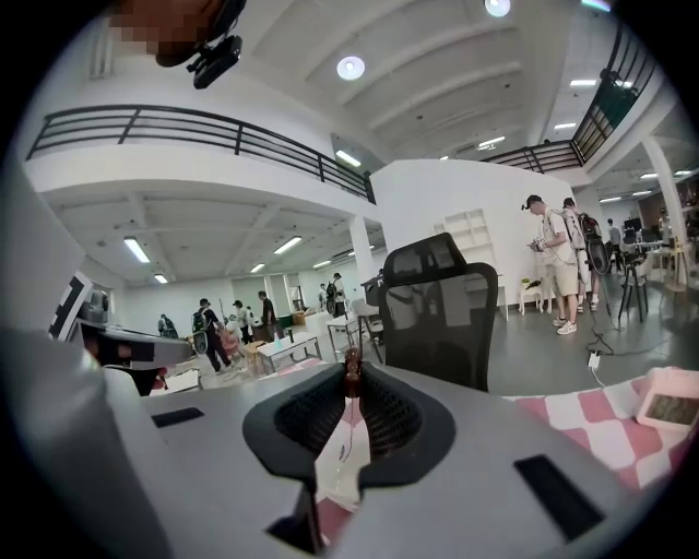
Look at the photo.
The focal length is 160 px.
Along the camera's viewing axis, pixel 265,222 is 2.61 metres out.
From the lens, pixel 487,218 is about 2.34 metres away.
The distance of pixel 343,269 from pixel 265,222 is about 4.74 metres.
